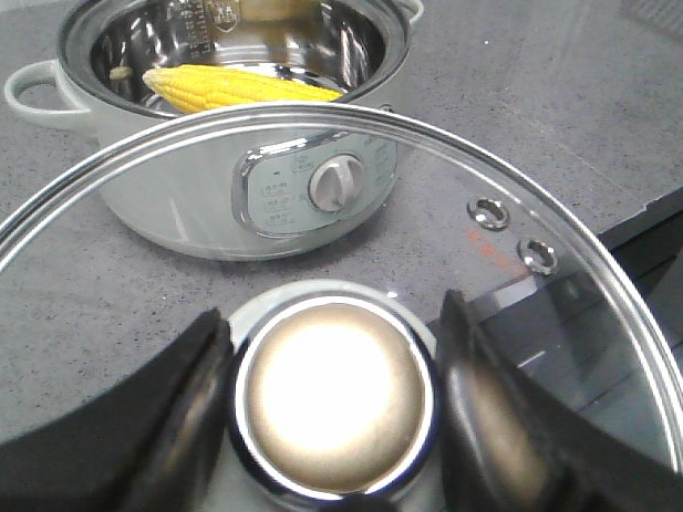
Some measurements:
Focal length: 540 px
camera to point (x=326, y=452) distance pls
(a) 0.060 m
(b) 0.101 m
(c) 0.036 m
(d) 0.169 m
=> b
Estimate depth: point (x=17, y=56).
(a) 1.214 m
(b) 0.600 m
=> b
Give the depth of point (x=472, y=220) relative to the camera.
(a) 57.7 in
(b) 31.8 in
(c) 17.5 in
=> c
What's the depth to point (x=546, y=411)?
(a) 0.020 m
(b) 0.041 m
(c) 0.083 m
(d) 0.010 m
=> c
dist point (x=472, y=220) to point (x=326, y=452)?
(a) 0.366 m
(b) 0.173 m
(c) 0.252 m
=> a
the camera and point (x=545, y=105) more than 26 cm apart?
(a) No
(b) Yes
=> b
